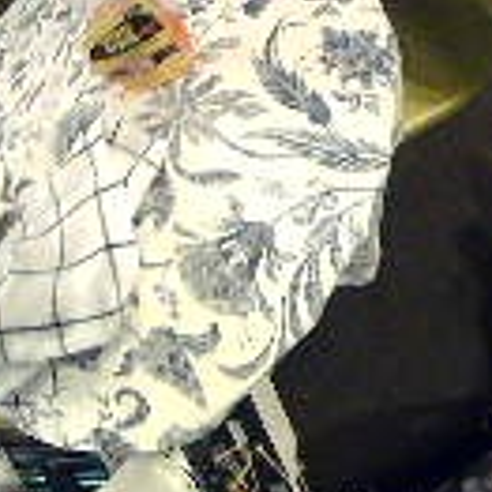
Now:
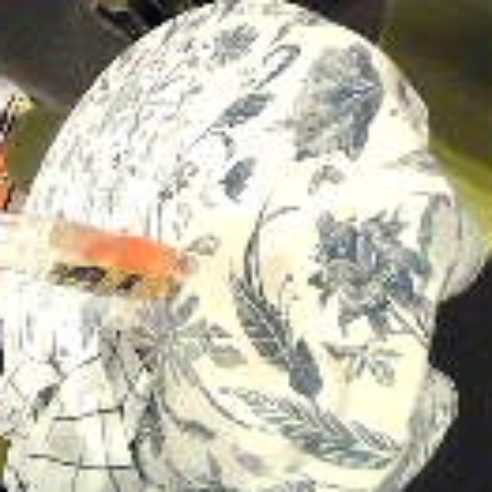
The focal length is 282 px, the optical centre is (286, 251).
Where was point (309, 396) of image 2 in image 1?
[323, 124]
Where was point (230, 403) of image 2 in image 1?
[254, 144]
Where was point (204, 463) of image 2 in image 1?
[225, 207]
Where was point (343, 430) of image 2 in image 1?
[351, 144]
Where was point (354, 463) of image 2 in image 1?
[361, 167]
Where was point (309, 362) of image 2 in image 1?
[320, 103]
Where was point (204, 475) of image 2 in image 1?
[224, 219]
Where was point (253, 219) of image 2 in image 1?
[270, 27]
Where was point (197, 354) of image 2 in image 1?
[217, 115]
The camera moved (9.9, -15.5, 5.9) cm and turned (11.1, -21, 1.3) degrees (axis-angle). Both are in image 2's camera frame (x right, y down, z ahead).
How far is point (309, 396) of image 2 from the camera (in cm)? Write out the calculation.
Same point in image 1: (323, 124)
Lens distortion: too large to triangulate
Estimated depth ≈ 16.2 cm
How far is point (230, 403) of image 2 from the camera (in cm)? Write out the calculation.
Same point in image 1: (254, 144)
Lens distortion: too large to triangulate
Estimated depth ≈ 18.5 cm
